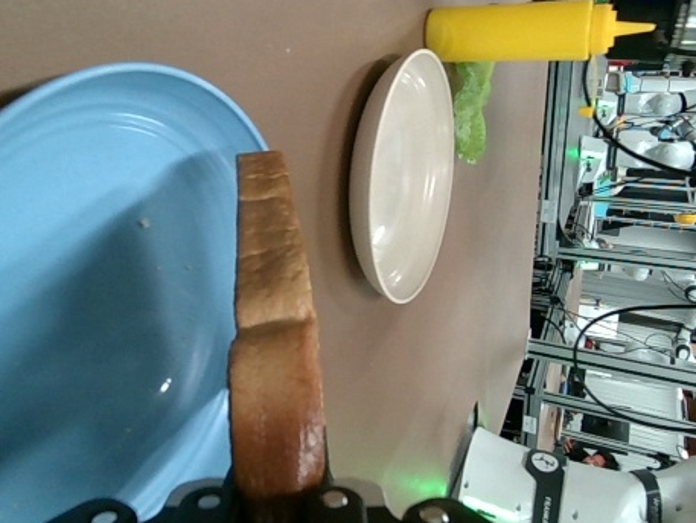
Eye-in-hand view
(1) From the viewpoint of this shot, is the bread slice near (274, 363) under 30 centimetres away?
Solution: Yes.
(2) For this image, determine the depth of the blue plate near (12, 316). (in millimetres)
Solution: 182 millimetres.
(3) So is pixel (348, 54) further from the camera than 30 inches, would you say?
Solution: No.
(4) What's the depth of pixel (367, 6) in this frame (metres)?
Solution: 0.408 metres.
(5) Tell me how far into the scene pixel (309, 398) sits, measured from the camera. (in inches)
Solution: 4.8 inches.
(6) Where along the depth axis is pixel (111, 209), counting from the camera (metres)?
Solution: 0.215 metres.
